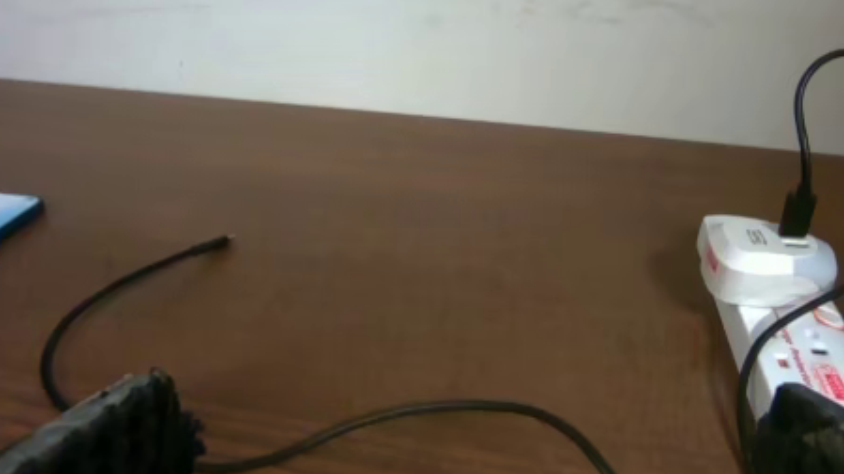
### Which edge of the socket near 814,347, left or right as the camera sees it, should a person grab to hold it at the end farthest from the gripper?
Right

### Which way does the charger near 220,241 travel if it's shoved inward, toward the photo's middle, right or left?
Right

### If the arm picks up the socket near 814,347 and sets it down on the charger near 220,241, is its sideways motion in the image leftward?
Yes

